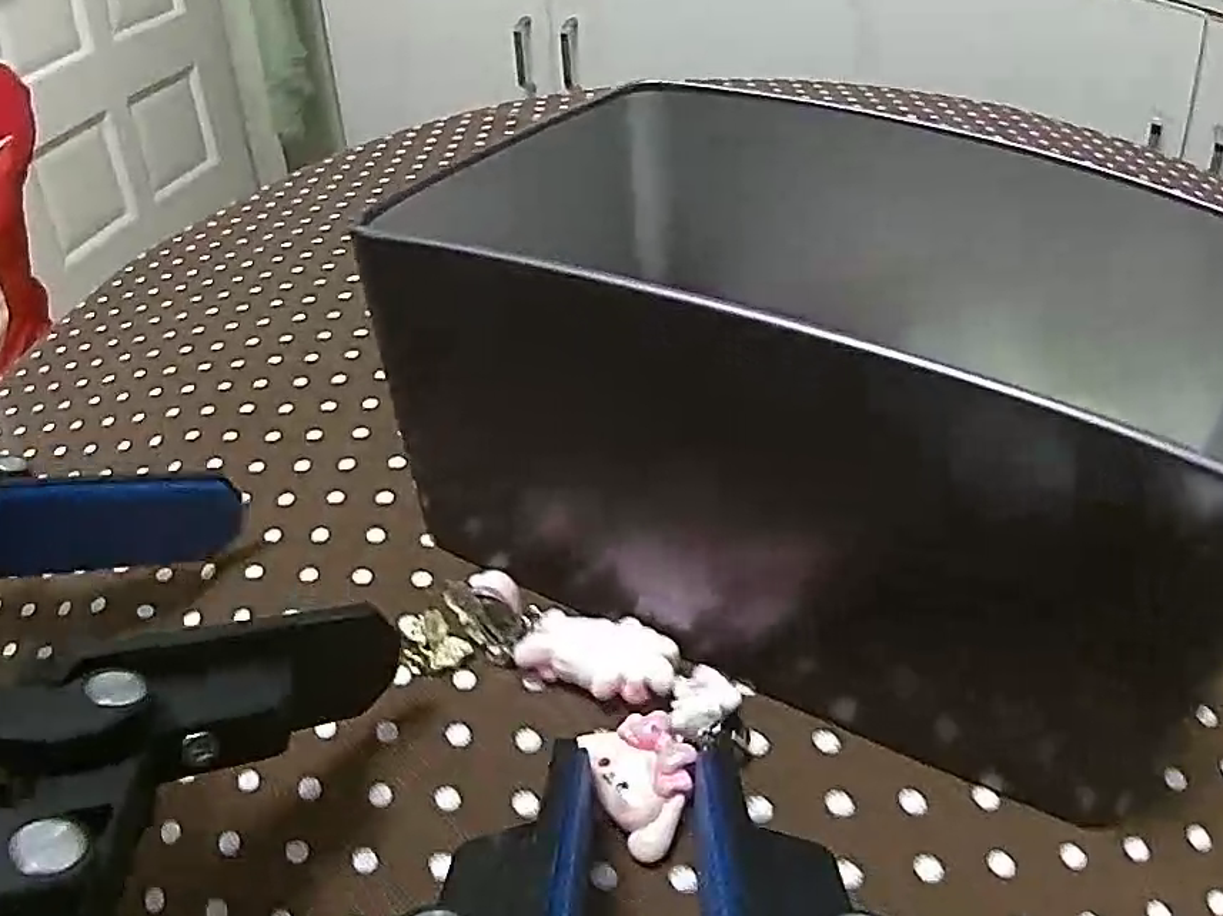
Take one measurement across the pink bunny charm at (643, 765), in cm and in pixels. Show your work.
Physical size ≈ 1.9 cm
Edges: (625, 721), (673, 839)
Size in the image = √((673 − 625)² + (839 − 721)²) = 127 px
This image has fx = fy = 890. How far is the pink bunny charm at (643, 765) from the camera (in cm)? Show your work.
Distance = focal length × physical size ÷ size in the image = 890 × 1.9 ÷ 127 = 13.3 cm
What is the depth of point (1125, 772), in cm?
10.8
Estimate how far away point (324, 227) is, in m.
0.293
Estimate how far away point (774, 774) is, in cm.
13.1
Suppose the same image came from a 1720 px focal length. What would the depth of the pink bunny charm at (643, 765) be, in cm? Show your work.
Distance = focal length × physical size ÷ size in the image = 1720 × 1.9 ÷ 127 = 25.7 cm
